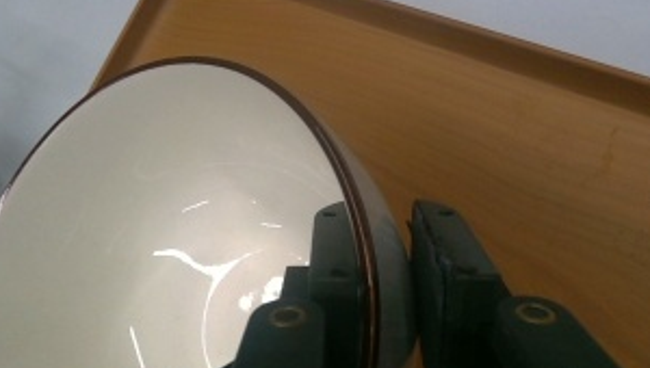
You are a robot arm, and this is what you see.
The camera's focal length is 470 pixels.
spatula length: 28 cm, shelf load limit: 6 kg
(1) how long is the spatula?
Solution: the spatula is 28 cm long.
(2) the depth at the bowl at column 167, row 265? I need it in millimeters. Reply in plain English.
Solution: About 141 millimetres.
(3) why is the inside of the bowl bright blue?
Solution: it's not blue, it's off-white
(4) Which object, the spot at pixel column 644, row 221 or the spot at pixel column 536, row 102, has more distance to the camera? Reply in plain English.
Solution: Farther: the spot at pixel column 536, row 102
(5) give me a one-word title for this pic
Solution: grasp
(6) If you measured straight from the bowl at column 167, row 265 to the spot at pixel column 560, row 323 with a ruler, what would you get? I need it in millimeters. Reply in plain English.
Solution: Around 112 millimetres, point to point.
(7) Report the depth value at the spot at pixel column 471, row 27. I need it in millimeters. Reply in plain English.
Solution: It's about 185 millimetres away.
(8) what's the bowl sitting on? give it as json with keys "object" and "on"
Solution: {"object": "bowl", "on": "wooden tray"}
